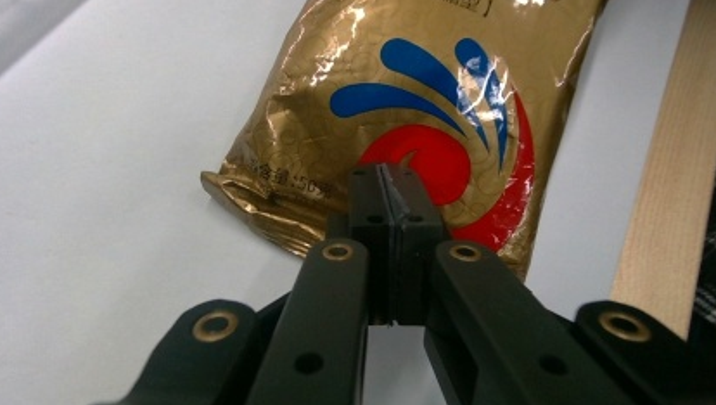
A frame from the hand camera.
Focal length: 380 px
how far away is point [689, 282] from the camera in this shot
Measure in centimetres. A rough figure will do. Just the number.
11
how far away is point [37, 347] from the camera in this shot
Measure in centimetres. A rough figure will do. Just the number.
10
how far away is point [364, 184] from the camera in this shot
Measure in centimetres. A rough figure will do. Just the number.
9
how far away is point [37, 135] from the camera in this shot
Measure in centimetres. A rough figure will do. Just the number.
13
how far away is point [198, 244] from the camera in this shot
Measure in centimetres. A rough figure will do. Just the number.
11
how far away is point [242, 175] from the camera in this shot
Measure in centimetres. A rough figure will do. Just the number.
10
